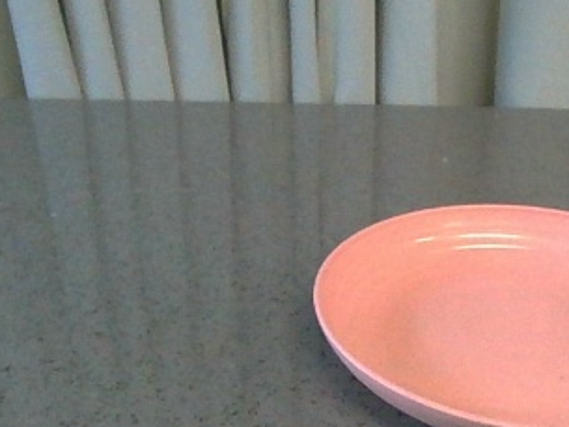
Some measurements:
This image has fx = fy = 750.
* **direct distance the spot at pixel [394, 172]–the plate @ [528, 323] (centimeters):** 23
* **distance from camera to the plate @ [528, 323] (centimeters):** 33
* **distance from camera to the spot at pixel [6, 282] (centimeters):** 41
